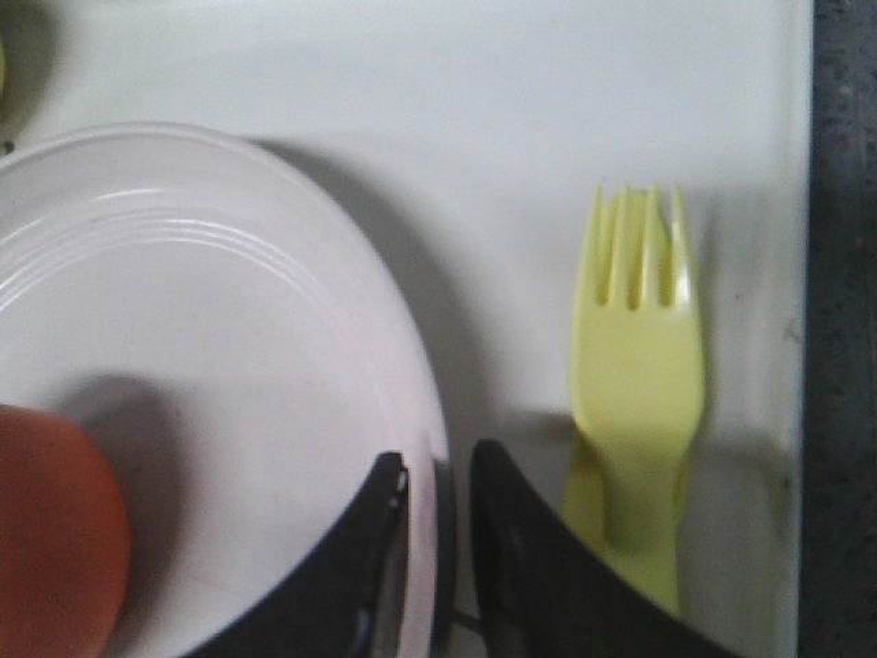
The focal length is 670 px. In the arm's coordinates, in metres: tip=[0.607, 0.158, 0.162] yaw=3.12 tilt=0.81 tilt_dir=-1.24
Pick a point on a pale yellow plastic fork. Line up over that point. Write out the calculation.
Pale yellow plastic fork: pixel (633, 398)
Going straight down, the gripper lands at: (451, 498)
Error right in the picture: about 0.031 m
Error up in the picture: about 0.018 m
Picture right, in the arm's axes = (cos(yaw), sin(yaw)) = (cos(3.12), sin(3.12)) = (-1.000, 0.022)
Picture up, in the arm's axes = (-sin(yaw), cos(yaw)) = (-0.022, -1.000)
Move = error right * picture right + error up * picture up = 0.031 * (-1.000, 0.022) + 0.018 * (-0.022, -1.000) = (-0.031, -0.017) m
Goal = tip + move = (0.607, 0.158) + (-0.031, -0.017) = (0.576, 0.141) m
Distance to move = sqrt((-0.031)^2 + (-0.017)^2) = 0.035 m
Lined up to begin with (within 0.02 m)? 0.035 >= 0.02, so no
